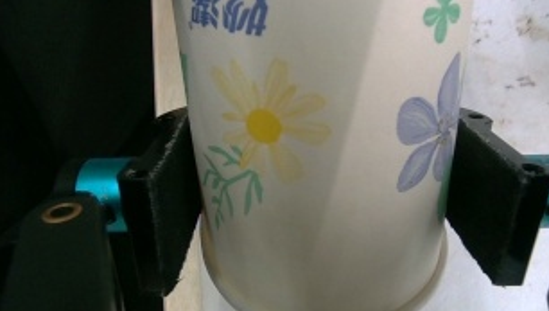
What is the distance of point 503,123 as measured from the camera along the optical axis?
181 millimetres

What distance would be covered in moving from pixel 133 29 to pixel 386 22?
0.947 ft

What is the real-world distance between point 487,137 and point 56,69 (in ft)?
0.988

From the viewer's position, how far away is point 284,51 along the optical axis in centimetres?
6.6

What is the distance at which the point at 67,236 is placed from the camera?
0.065m

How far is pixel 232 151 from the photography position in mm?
78

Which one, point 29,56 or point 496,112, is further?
point 29,56

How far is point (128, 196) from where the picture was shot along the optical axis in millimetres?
77

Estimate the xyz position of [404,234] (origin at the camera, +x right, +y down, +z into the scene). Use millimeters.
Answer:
(28, 17, 82)

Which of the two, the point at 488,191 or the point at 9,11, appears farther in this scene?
the point at 9,11

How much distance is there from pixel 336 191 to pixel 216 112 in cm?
2.8

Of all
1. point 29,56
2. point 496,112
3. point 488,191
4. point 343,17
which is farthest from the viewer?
point 29,56

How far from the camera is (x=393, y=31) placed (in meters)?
0.064

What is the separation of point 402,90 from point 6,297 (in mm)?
69

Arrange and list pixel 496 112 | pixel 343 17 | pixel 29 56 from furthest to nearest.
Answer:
pixel 29 56, pixel 496 112, pixel 343 17

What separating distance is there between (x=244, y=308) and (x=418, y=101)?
0.062m

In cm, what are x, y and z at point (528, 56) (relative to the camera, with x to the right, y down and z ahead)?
(12.8, -5.0, 19.2)

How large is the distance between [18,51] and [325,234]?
0.301 m

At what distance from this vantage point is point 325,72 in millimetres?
66

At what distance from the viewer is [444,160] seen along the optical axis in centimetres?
8.2

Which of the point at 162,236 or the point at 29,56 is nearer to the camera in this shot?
the point at 162,236

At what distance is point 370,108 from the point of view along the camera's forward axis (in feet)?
0.225

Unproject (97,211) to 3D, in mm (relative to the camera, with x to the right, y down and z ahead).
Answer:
(-32, 10, 71)
